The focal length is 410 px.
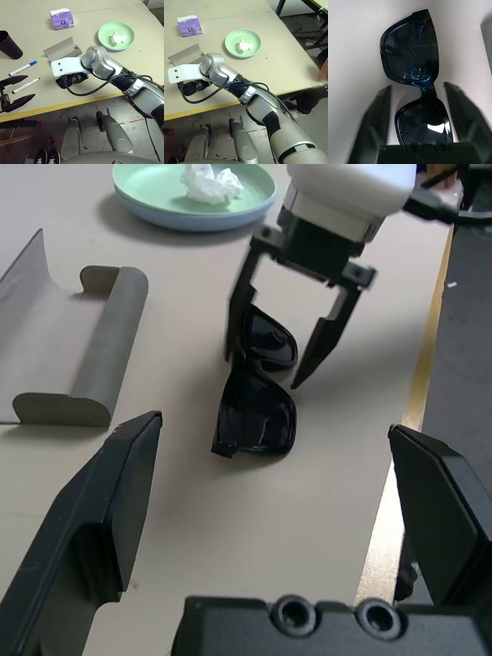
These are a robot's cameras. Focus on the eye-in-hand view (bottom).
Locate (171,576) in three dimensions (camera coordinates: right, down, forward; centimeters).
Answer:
(-3.8, 8.5, 20.4)

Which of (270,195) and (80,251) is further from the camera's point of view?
(270,195)

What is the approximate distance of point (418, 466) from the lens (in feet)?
0.346

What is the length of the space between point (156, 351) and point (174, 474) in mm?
115

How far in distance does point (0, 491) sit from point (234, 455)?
5.41 inches

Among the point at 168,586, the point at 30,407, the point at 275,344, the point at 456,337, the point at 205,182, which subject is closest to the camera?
the point at 168,586

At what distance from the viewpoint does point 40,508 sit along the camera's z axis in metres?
0.222

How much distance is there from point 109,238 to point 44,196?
0.136m

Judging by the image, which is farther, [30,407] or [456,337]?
[456,337]

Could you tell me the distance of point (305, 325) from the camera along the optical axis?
14.02 inches

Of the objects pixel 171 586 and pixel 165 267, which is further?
pixel 165 267

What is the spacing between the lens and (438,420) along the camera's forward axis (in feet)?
4.387

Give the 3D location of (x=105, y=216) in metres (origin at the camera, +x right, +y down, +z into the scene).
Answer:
(-0.164, -0.226, 0.465)

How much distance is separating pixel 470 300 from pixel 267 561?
2016mm

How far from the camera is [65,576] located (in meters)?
0.069

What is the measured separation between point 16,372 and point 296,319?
0.756 feet

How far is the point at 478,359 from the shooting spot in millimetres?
1562

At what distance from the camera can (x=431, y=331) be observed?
1.200 feet

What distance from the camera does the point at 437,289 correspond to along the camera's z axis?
417 mm

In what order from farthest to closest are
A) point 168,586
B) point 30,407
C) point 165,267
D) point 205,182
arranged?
1. point 205,182
2. point 165,267
3. point 30,407
4. point 168,586

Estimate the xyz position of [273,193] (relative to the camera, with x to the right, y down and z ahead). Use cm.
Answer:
(3.2, -25.8, 47.9)

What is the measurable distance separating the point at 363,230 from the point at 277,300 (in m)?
0.169

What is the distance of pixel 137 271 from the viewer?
0.344 meters
